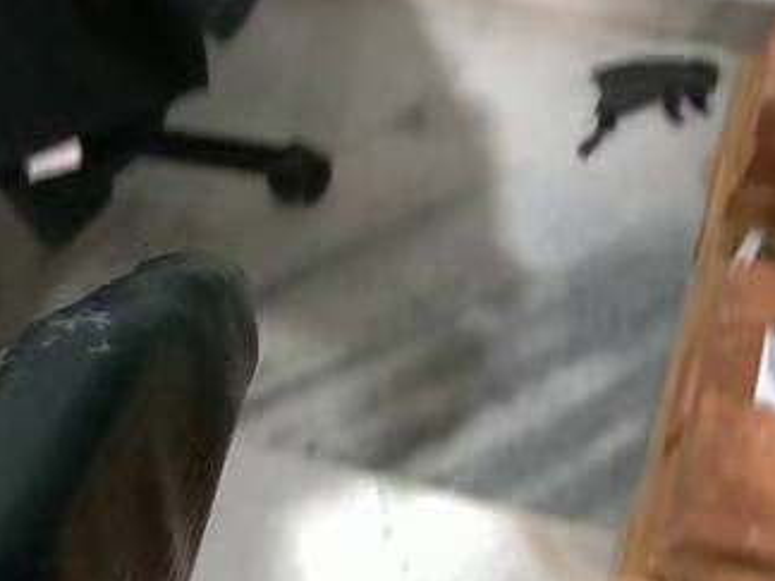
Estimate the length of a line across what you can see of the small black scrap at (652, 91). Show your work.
Physical size ≈ 12.5 cm
Edge pixels: (596, 112), (717, 67)
Size in pixels = √((717 − 596)² + (112 − 67)²) = 129 px
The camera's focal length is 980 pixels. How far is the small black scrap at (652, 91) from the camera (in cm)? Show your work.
Distance from the camera = focal length × physical size / size in pixels = 980 × 12.5 / 129 = 95.0 cm
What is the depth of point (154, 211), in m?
0.880
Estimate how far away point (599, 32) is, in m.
0.935
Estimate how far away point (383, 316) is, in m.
0.835
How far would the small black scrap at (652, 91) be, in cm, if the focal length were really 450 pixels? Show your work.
Distance from the camera = focal length × physical size / size in pixels = 450 × 12.5 / 129 = 43.6 cm
